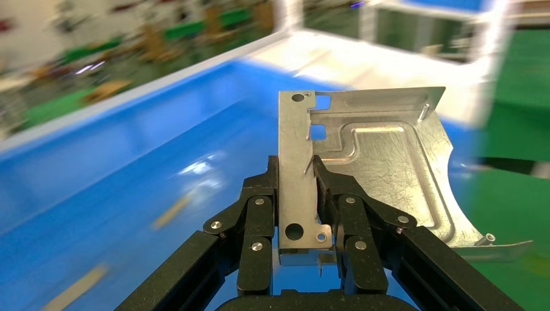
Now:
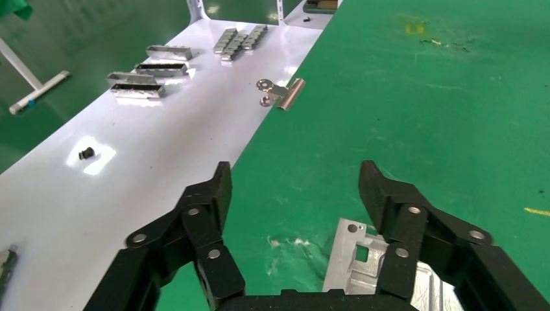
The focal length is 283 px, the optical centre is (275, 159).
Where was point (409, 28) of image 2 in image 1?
[532, 262]
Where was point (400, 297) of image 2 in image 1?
on the gripper
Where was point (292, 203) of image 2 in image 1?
out of view
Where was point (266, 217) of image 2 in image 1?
out of view
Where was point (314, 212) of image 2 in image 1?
out of view
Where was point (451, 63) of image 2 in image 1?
out of view
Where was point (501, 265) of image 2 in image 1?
on the gripper
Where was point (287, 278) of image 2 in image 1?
out of view
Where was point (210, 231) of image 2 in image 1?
on the gripper
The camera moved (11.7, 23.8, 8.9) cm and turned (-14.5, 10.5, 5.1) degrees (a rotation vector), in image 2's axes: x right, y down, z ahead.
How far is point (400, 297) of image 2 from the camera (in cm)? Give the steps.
In image 1: it moves with the camera, so can't triangulate
Estimated depth ≈ 7.5 cm
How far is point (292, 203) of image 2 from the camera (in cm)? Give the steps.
In image 1: out of view, so can't triangulate
Estimated depth ≈ 28.1 cm
